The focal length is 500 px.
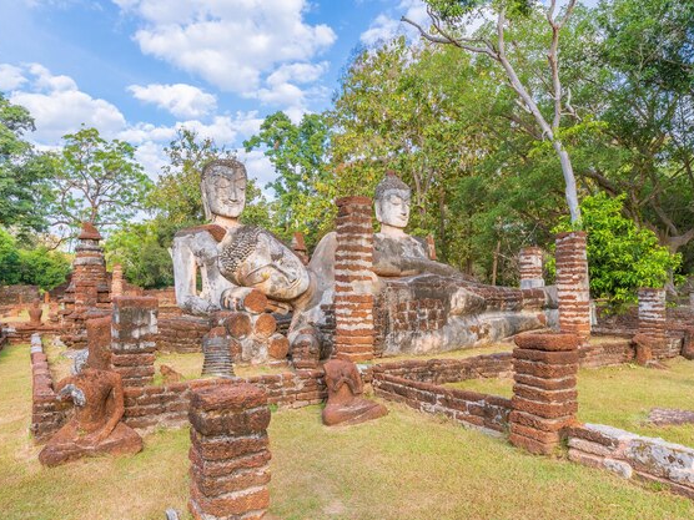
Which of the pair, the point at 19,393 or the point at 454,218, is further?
the point at 454,218

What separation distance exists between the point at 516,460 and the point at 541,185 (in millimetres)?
15753

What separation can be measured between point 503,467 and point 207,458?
2370 mm

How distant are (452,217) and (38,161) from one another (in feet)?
66.4

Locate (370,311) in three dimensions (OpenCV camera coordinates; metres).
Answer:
(0.32, 0.71, 6.91)

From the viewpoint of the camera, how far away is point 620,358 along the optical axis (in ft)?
29.0

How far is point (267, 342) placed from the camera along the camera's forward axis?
7.61 meters

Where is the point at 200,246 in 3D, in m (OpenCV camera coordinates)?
(-2.52, -0.24, 8.45)

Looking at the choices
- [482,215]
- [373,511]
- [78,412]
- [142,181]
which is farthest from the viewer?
[142,181]

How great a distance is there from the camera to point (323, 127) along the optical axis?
23992 millimetres

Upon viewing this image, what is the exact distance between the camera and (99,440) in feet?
14.1

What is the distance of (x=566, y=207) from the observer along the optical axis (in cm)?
2091

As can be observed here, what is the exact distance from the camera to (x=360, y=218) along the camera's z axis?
23.0 feet

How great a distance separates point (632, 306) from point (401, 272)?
823 centimetres

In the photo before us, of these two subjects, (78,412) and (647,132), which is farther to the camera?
(647,132)

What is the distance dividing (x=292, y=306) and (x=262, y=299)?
3.77ft

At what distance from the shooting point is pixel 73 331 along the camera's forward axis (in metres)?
10.1

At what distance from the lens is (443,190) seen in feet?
70.2

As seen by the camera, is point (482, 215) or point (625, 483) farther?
point (482, 215)

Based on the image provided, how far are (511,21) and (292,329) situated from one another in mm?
16712

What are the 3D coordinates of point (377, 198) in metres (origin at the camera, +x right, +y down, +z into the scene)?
(0.65, -1.32, 10.74)

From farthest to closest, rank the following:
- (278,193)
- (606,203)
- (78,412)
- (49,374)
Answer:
1. (278,193)
2. (606,203)
3. (49,374)
4. (78,412)

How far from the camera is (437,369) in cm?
678
